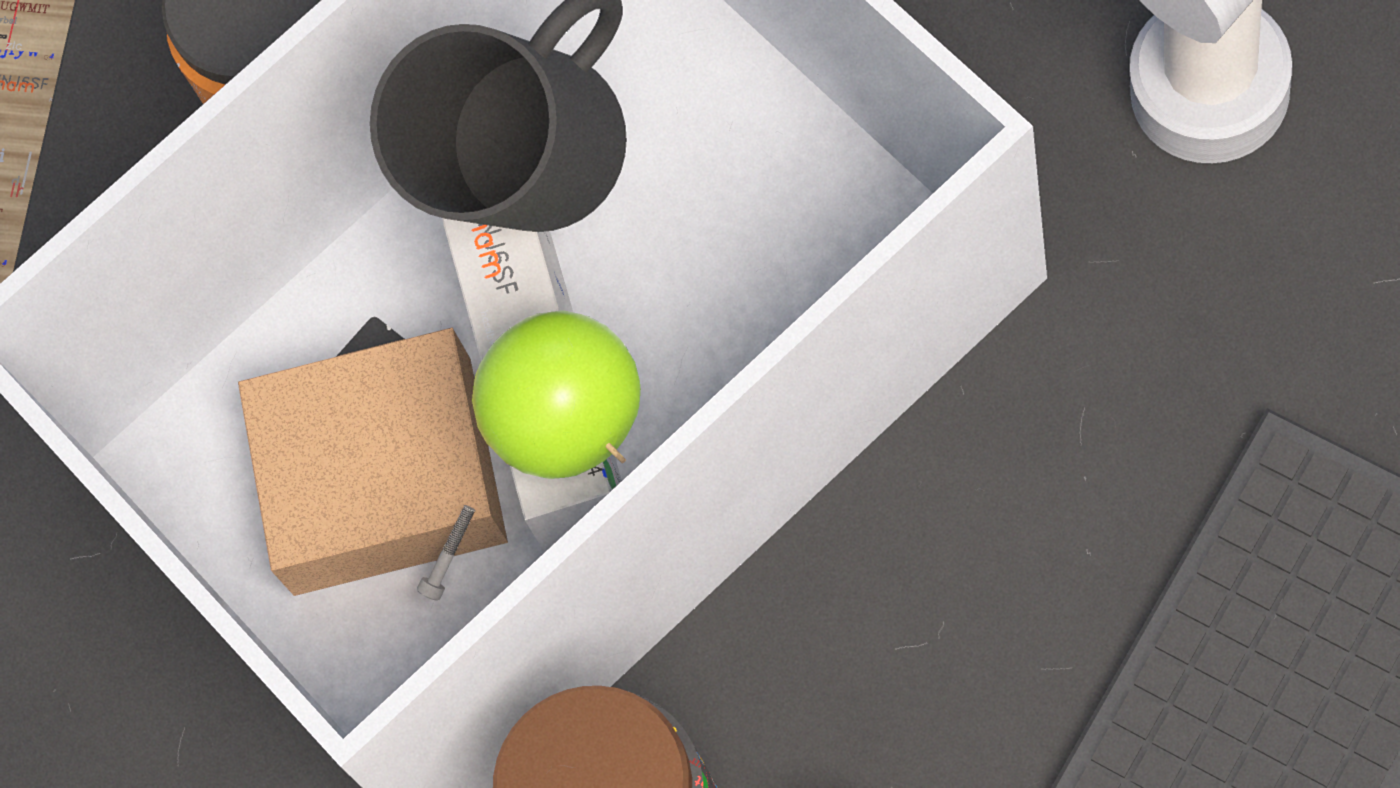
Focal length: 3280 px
1. What's the camera's distance to the mug located at (494, 123)?
1.43 meters
2. Could you estimate how far the bolt located at (446, 556) is from the camera?
1.44 meters
3. I want to know how far the box located at (369, 461) is from the mug located at (494, 123).
0.16 meters
4. What's the as-the-crow-flies distance from pixel (462, 68) to the bolt located at (446, 556)?
0.21 meters
5. Estimate how far from the lens the box located at (369, 461) is.
1.46 meters
6. How long would a straight line from pixel (860, 131) to pixel (1395, 536) be?
0.31 meters
7. Not the pixel distance, the real one: how far is pixel (1213, 231) from pixel (1343, 526)?
0.16 meters
